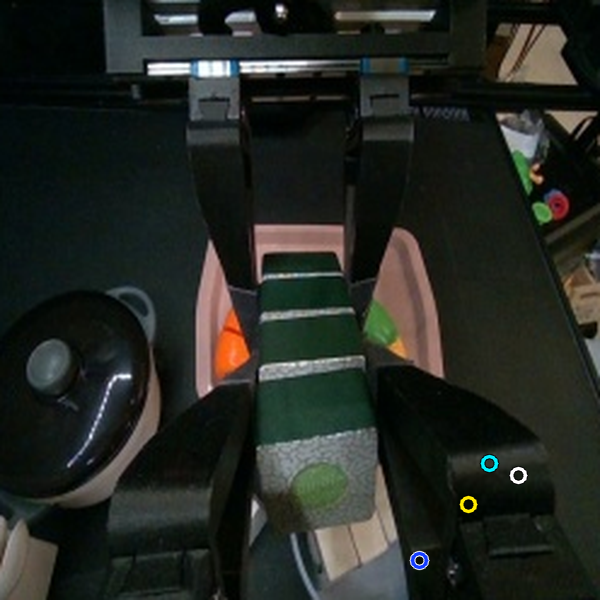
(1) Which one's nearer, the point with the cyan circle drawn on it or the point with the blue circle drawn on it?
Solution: the point with the cyan circle drawn on it
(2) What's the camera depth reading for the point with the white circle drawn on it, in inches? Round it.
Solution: 3 in
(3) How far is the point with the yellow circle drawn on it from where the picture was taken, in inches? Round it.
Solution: 3 in
